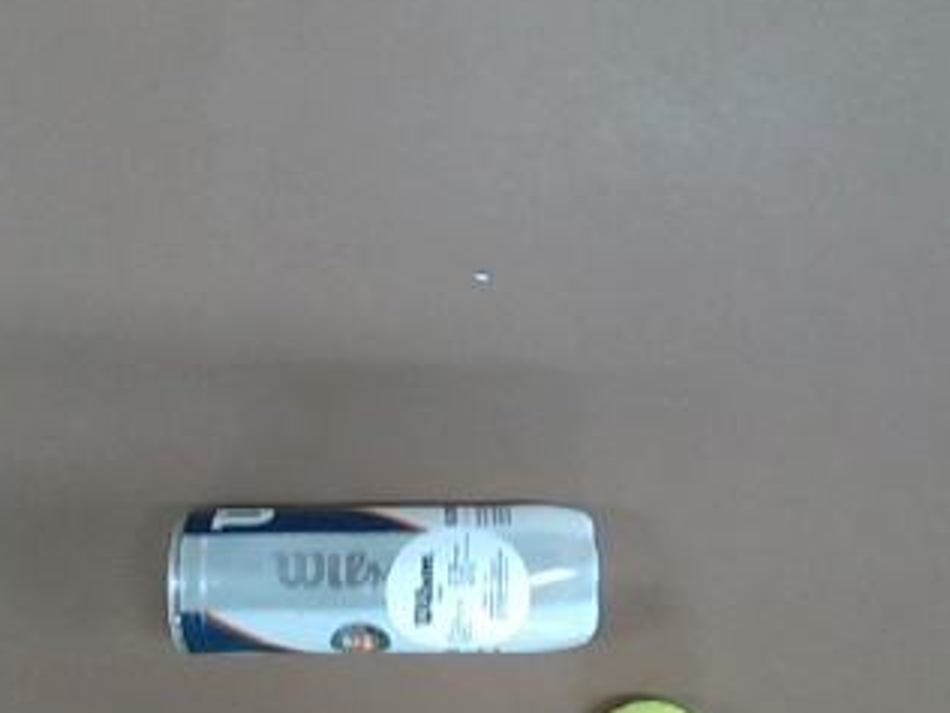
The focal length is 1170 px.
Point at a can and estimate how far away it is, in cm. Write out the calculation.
Pixel: (359, 576)
Opposite edges: (169, 577), (596, 577)
Span in the image = 596 - 169 = 427 px
Real span ~ 21.0 cm
Distance = focal length * real span / span in the image = 1170 * 21.0 / 427 = 57.5 cm
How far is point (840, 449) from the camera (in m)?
0.624
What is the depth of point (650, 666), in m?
0.650
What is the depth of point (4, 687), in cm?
65.4
